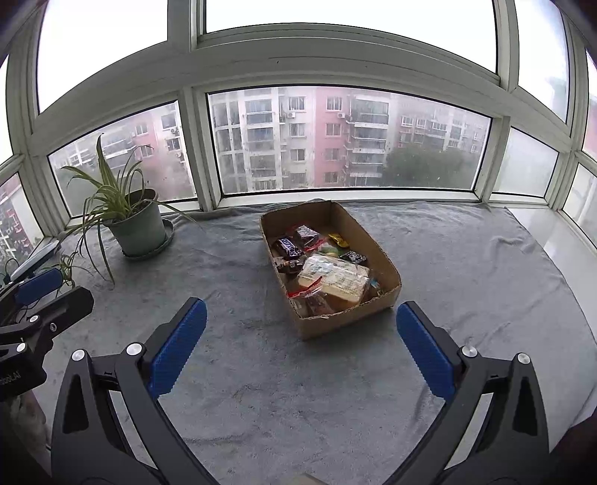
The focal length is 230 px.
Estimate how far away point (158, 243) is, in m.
0.46
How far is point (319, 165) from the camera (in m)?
0.58
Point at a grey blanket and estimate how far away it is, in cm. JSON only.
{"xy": [268, 406], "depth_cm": 23.0}
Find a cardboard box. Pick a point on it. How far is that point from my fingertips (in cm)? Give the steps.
Where the fingertips would meet: pixel (301, 299), depth ≈ 12.9 cm
Cardboard box: pixel (326, 216), depth ≈ 51.0 cm
Forward = object depth - fingertip depth = 51.0 - 12.9 = 38.1 cm
Right of the fingertips ≈ 5.9 cm
Down from the fingertips ≈ -8.0 cm
Straight-line distance = √(forward² + right² + down²) = √(38.1² + 5.9² + (-8.0)²) = 39.4 cm
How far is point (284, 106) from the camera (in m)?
0.47
